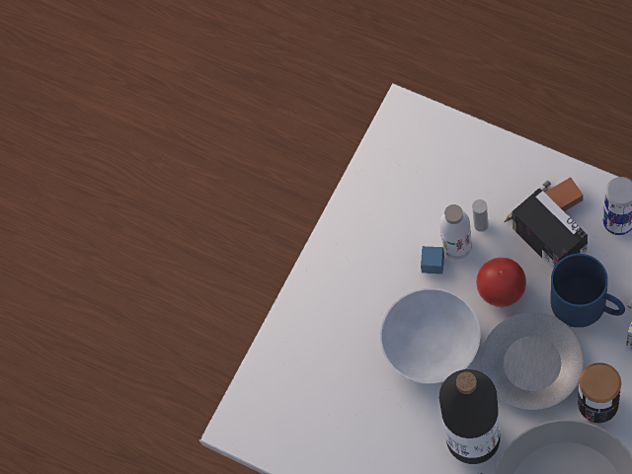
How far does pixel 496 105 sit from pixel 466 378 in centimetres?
146.8

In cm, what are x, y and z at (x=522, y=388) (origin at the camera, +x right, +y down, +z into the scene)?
(33.9, 24.9, 314.8)

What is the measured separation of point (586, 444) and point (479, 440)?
0.696 ft

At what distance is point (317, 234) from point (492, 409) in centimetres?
54.1

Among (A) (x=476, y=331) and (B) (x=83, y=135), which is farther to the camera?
(B) (x=83, y=135)

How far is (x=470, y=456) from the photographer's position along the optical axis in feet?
10.08

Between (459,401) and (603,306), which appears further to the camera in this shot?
(603,306)

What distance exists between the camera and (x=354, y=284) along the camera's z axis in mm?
3252

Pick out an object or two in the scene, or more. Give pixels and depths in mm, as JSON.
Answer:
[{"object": "cube", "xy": [432, 260], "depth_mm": 3214}, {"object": "can", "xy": [598, 392], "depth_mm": 3010}]

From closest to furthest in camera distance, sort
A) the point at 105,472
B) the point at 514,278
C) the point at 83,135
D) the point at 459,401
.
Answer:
the point at 459,401, the point at 514,278, the point at 105,472, the point at 83,135

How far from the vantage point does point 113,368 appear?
408.6 cm

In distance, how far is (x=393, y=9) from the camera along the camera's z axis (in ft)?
14.21

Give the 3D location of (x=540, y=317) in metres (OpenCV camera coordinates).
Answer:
(0.372, 0.133, 3.176)

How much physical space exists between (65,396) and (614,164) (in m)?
1.28

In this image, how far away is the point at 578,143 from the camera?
163.79 inches

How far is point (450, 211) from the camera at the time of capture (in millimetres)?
3124

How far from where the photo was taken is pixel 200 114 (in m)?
4.29

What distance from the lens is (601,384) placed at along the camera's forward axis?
9.890 feet
